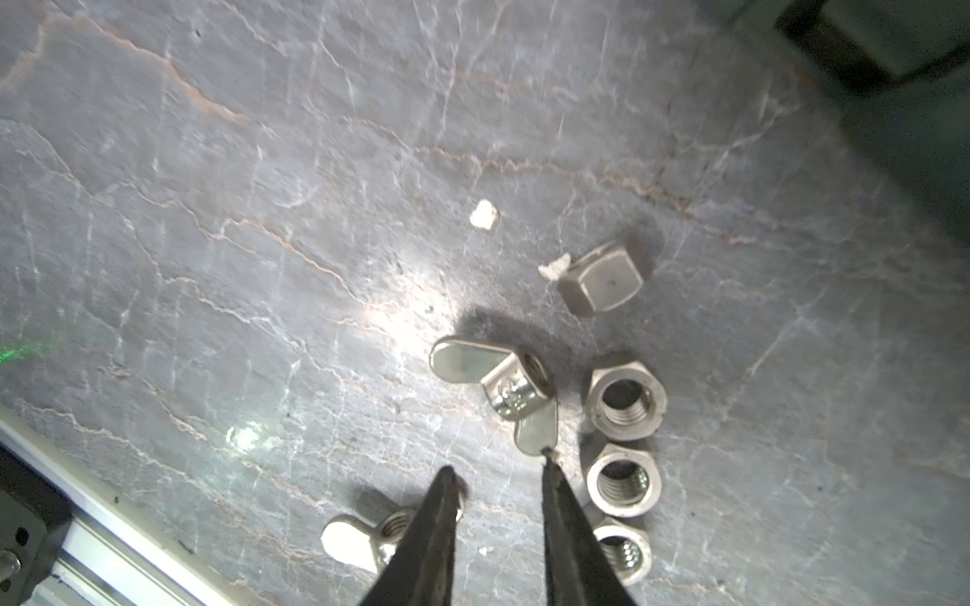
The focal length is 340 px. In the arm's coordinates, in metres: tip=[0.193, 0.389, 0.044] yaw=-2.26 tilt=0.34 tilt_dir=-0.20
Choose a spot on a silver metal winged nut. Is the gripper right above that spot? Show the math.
Silver metal winged nut: pixel (517, 388)
Spot straight below the gripper: (505, 437)
Gap right in the picture ≈ 0.004 m
Gap up in the picture ≈ 0.017 m
Picture right, in the arm's axes = (cos(yaw), sin(yaw)) = (cos(-2.26), sin(-2.26)) = (-0.636, -0.772)
Picture up, in the arm's axes = (-sin(yaw), cos(yaw)) = (0.772, -0.636)
Move = gap right × picture right + gap up × picture up = 0.004 × (-0.636, -0.772) + 0.017 × (0.772, -0.636) = (0.011, -0.014) m
Goal = tip + move = (0.193, 0.389) + (0.011, -0.014) = (0.204, 0.375) m
Length of the move = √(0.011² + (-0.014)²) = 0.018 m
Lined up (within 0.02 m)? 0.018 < 0.02, so yes
